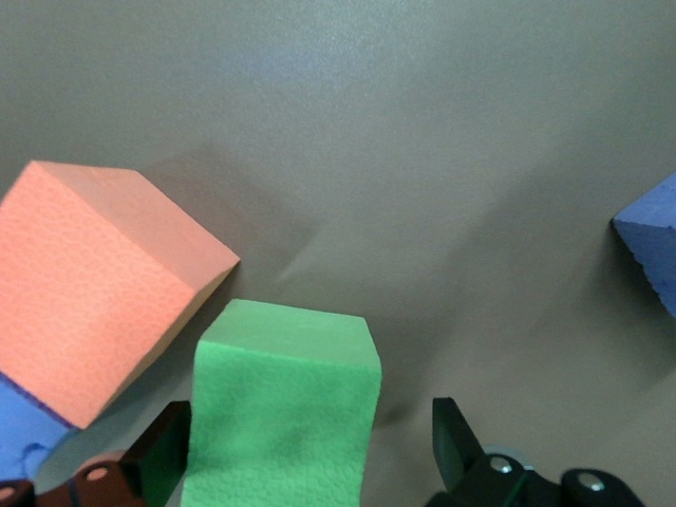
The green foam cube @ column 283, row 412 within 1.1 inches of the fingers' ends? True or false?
false
